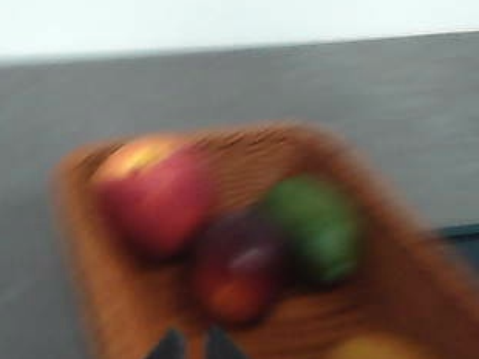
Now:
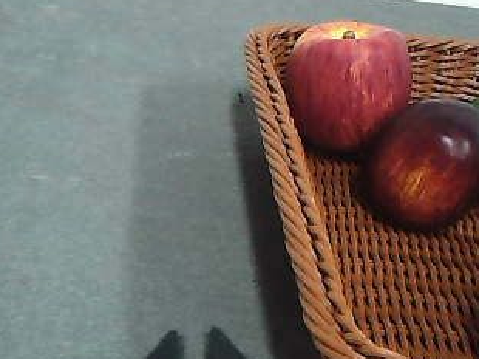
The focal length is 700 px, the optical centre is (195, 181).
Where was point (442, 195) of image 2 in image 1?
[250, 301]
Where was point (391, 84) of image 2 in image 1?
[193, 197]
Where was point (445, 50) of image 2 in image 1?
[239, 137]
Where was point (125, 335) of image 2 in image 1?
out of view
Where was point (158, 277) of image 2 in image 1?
out of view
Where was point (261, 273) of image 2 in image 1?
out of view
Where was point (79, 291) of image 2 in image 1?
out of view
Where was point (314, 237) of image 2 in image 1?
out of view
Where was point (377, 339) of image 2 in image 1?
out of view
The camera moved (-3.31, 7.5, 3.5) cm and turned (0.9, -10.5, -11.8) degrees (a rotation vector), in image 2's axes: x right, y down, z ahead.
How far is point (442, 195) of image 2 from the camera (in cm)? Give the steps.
In image 1: (250, 301)
Lens distortion: small
Without the rotation = (250, 301) rotated by (-0.9, 10.5, 11.8) degrees = (354, 338)
Shift in y = 338 - 195 = 143 px
Pixels from centre = 338 - 181 = 157 px
Depth = (focal length · move down - pixels from centre · move ahead) / shift = (700 · 7.5 - 157 · 3.5) / 143 = (5250 - 549.5) / 143 = 4700.5 / 143 = 32.9 cm
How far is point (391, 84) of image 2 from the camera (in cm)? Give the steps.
In image 1: (193, 197)
Lens distortion: small
Without the rotation = (193, 197) rotated by (-0.9, 10.5, 11.8) degrees = (317, 221)
Shift in y = 221 - 84 = 137 px
Pixels from centre = 221 - 181 = 40 px
Depth = (focal length · move down - pixels from centre · move ahead) / shift = (700 · 7.5 - 40 · 3.5) / 137 = (5250 - 140) / 137 = 5110 / 137 = 37.3 cm
